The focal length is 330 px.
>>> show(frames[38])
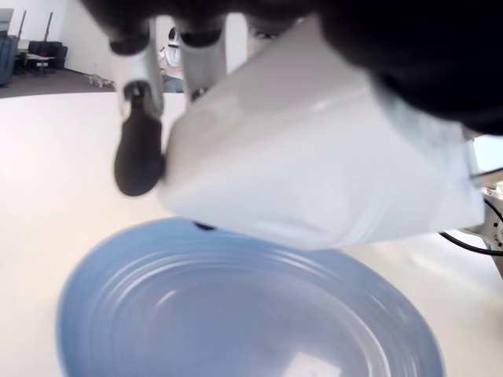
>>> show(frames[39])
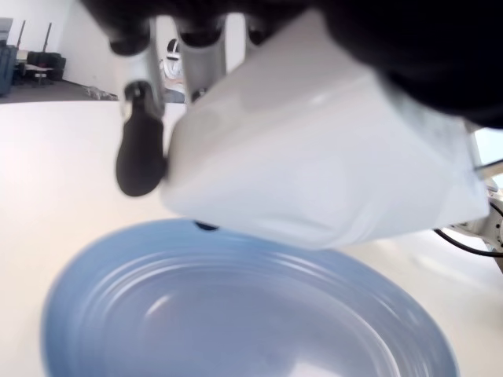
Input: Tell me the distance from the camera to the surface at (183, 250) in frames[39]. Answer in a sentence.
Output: It's about 17 cm away.
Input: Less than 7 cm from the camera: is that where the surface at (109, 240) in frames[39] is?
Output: no
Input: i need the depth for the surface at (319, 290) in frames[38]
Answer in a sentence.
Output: The camera is 18 cm from the surface at (319, 290) in frames[38].
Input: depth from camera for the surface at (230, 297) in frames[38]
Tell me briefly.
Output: 16 cm from the camera.
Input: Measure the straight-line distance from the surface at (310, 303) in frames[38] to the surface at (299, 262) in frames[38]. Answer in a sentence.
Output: I'd say 3 cm.
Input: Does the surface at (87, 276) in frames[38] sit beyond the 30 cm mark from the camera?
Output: no
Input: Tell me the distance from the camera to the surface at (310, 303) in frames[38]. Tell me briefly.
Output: 17 cm.
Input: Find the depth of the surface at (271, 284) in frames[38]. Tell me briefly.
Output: Depth: 18 cm.
